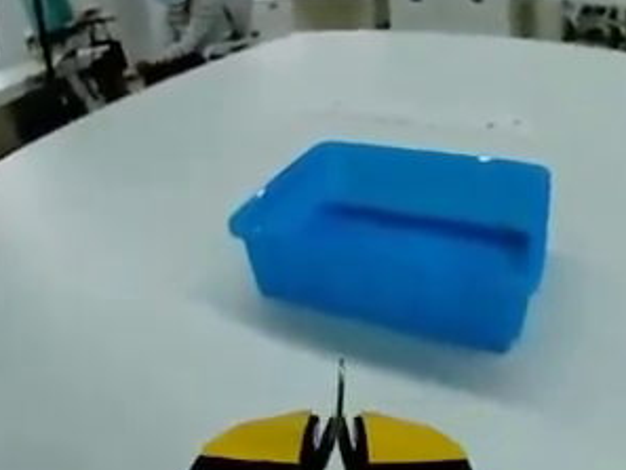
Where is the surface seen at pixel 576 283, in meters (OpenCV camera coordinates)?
(0.159, 0.032, 0.236)

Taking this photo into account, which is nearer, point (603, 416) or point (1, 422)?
point (603, 416)

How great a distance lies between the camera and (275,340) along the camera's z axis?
0.240m

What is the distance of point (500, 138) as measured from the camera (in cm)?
41.7

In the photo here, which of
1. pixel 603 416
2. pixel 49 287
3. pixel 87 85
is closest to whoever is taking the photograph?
pixel 603 416

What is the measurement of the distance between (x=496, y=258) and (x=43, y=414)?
28.8 cm

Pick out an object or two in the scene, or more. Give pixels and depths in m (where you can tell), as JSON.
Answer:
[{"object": "tweezers", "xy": [340, 397]}, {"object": "container", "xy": [399, 239], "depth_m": 0.297}]

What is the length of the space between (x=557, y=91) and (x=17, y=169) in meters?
0.783

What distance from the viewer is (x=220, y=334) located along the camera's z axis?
9.83 inches

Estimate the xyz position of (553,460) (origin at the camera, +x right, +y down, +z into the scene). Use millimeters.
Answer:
(100, 99, 153)

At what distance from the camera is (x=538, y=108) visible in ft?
1.554

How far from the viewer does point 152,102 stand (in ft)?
2.367

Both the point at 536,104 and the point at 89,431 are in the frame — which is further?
the point at 536,104

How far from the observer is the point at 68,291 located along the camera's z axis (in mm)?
297

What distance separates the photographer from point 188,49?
6.621 feet

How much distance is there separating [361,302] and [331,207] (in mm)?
115

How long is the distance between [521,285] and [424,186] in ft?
0.441

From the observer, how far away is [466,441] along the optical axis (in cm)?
17.2
